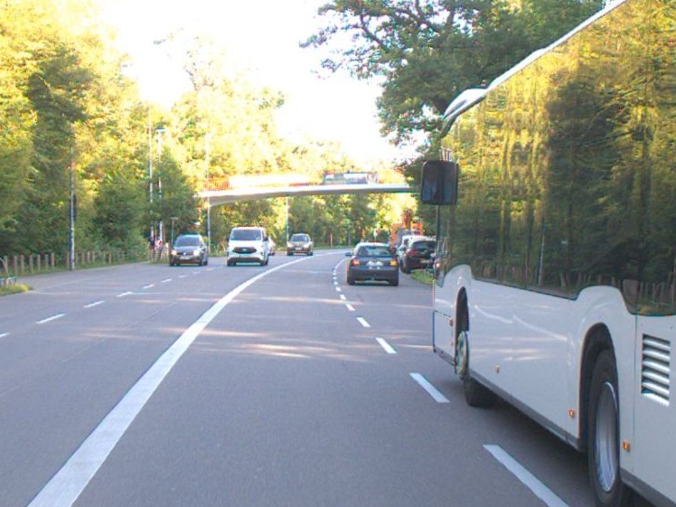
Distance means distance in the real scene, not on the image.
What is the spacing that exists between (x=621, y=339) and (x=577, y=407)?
127cm

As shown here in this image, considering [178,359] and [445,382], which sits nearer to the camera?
[445,382]

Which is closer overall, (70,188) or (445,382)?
(445,382)

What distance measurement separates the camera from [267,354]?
1934cm

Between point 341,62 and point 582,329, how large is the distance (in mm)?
49732

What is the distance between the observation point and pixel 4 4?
62672mm

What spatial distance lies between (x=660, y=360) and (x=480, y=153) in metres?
6.69

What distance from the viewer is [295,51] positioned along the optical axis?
57099mm

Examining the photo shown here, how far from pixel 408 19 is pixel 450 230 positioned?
42.5 meters

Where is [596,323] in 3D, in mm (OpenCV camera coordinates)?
(1521, 394, 8683)

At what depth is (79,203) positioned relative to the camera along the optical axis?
77.7 m

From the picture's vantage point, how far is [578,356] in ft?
29.8

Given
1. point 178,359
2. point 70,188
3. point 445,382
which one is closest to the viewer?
point 445,382

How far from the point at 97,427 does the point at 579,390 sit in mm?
4408

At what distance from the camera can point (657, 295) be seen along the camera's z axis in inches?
288

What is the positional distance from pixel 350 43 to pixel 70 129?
15650mm

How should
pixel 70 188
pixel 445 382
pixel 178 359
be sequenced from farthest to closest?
1. pixel 70 188
2. pixel 178 359
3. pixel 445 382

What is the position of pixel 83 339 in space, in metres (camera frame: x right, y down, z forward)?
(-3.81, 1.22, 21.71)

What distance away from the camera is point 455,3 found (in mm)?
53737

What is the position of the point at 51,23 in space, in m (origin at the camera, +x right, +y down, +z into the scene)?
(-13.82, -10.60, 69.72)

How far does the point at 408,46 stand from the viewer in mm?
54170

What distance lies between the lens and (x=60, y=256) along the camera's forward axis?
7295cm
